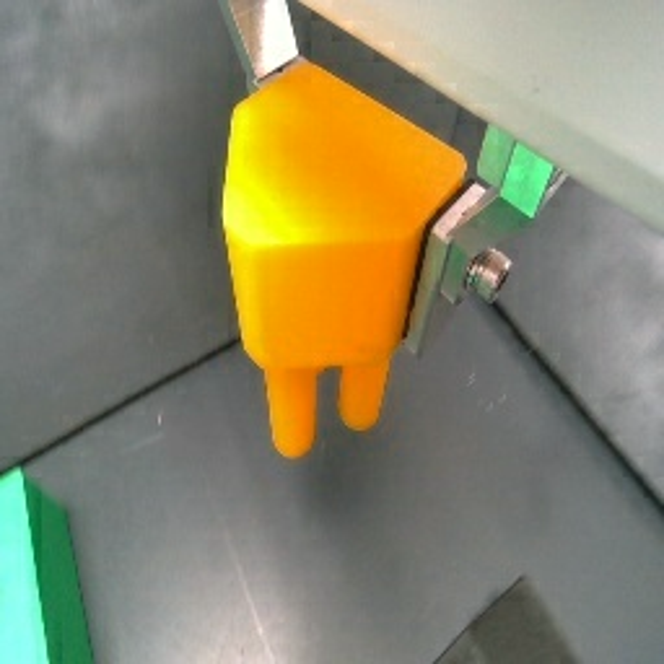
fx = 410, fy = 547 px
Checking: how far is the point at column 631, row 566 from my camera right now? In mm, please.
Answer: Looks like 253 mm.
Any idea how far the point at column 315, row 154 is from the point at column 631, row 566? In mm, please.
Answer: 281 mm or so.
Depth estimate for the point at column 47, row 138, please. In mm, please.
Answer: The point at column 47, row 138 sits about 252 mm away.
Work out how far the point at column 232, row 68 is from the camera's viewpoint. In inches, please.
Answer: Somewhere near 11.4 in.
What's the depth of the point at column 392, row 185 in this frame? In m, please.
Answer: Estimated at 0.112 m.
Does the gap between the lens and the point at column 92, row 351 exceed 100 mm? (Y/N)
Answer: Y.
